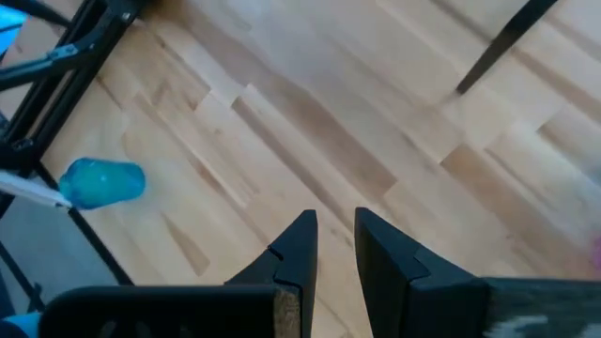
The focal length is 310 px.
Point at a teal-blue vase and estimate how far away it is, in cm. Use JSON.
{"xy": [100, 182], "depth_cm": 39.6}
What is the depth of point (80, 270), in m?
1.659
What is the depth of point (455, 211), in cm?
34.8
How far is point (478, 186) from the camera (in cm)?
34.1
